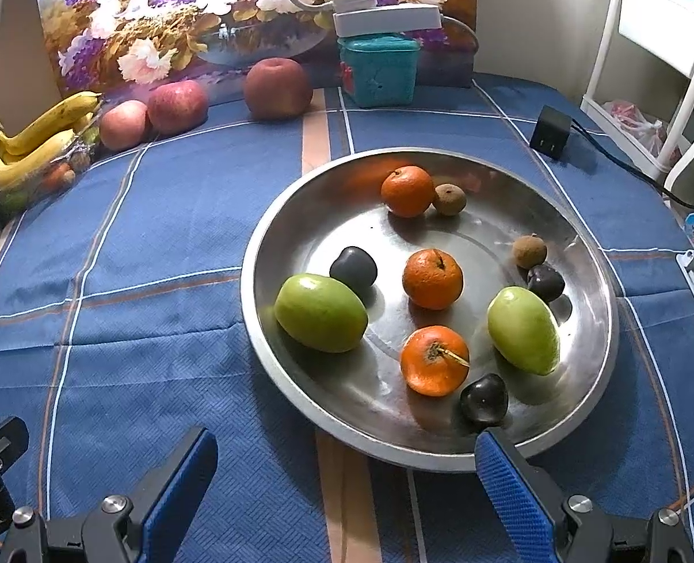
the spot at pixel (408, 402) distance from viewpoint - 0.180 m
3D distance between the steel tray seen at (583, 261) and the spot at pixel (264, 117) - 0.342 m
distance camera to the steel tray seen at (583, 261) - 0.207 m
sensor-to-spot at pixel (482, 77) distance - 0.467 m
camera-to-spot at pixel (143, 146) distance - 0.363 m
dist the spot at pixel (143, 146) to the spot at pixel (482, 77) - 0.496 m
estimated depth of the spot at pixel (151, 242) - 0.262 m
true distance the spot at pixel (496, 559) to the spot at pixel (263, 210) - 0.280 m
